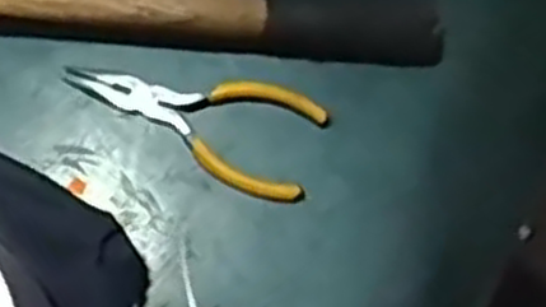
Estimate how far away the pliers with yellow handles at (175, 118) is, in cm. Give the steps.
Opposite edges: (67, 71), (304, 196)
Physical span ≈ 12.4 cm
Span in pixels = sqrt((304 - 67)^2 + (196 - 71)^2) = 268 px
Focal length ≈ 990 px
Distance = focal length * physical span / span in pixels = 990 * 12.4 / 268 = 45.8 cm
